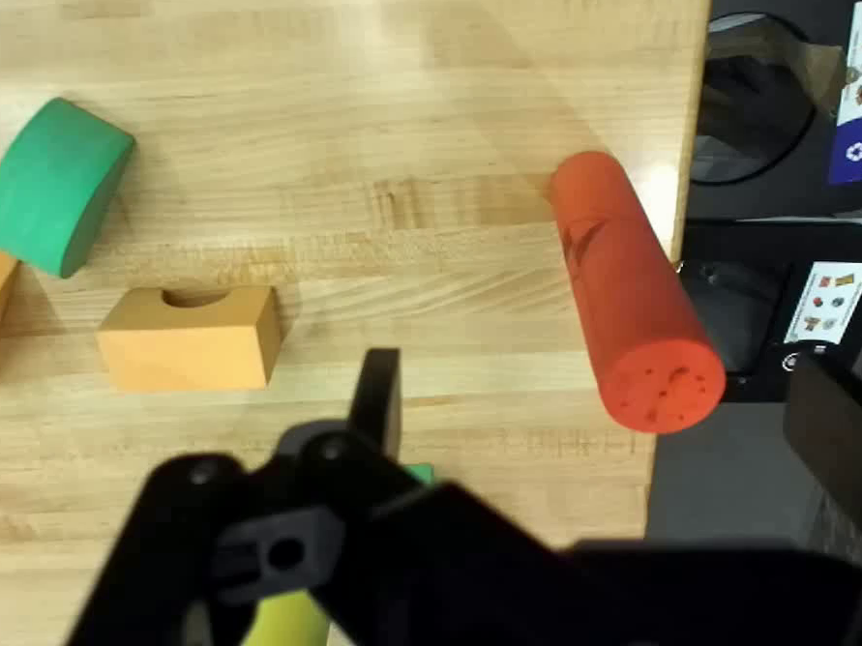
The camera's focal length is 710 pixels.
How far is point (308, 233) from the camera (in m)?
0.351
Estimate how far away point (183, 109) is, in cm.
31.9
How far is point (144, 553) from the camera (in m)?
0.089
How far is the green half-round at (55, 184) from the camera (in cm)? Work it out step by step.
Physical size ≈ 7.1 cm
Edges: (18, 260), (91, 114)
Size in pixels = √((91 - 18)² + (260 - 114)²) = 163 px
Depth = focal length · physical size / size in pixels = 710 · 7.1 / 163 = 30.9 cm
